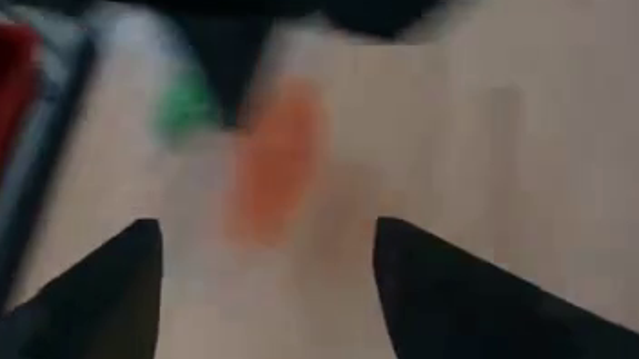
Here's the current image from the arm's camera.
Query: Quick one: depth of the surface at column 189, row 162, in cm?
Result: 46.2 cm
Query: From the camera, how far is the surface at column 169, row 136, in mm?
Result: 476 mm
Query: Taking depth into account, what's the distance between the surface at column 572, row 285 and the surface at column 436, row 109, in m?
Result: 0.134 m
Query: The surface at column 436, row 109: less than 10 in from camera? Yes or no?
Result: no
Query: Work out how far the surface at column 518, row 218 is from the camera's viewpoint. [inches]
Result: 13.9 in
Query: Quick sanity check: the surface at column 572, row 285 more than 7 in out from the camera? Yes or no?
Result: yes
